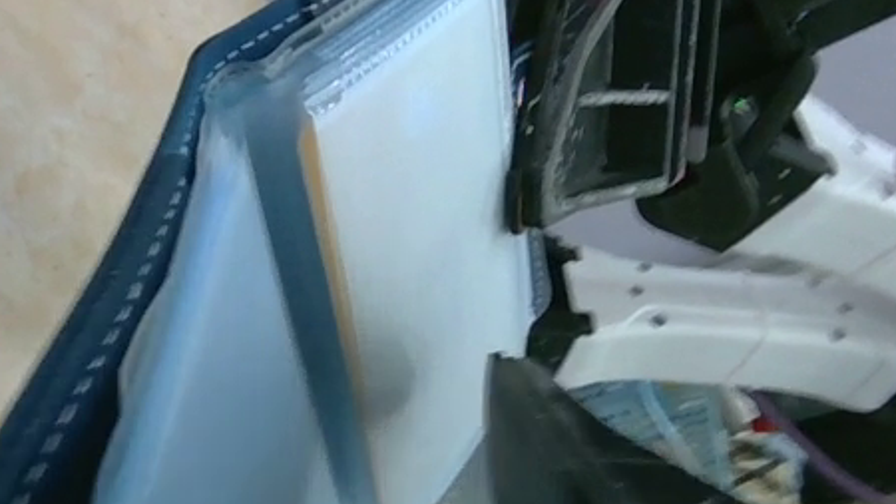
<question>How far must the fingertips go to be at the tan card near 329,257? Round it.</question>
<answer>4 cm.</answer>
